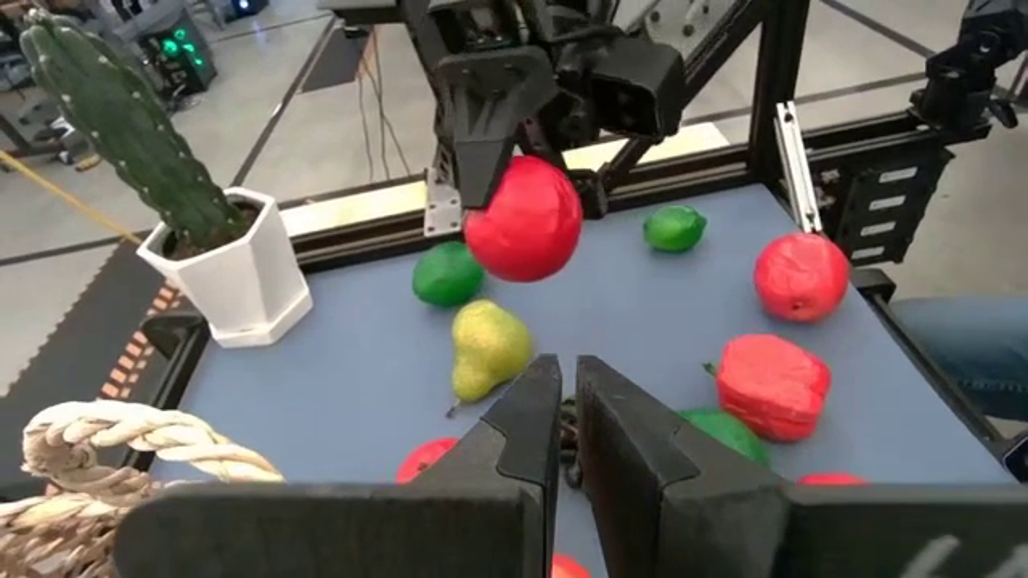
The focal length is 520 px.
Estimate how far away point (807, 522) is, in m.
0.035
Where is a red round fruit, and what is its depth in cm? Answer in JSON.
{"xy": [526, 217], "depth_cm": 25.9}
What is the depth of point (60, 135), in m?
3.603
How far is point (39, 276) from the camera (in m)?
2.525
